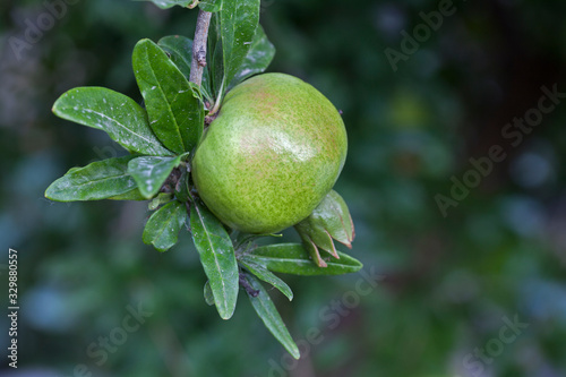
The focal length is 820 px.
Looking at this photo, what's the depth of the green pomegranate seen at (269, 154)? Looks like 32.5 cm.
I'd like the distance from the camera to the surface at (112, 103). About 32.4 cm.
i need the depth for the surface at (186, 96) Estimated at 32.6 cm.
